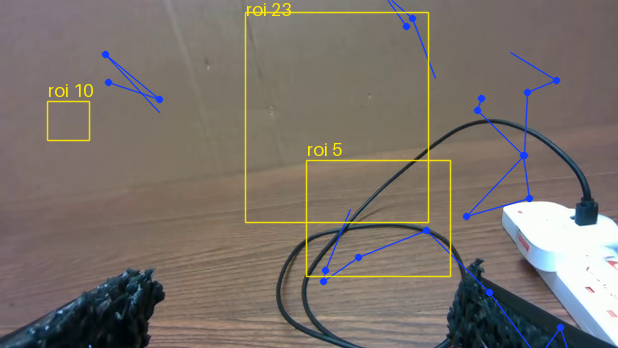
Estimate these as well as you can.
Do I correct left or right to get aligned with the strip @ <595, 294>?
right

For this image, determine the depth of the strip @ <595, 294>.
roughly 24.2 centimeters

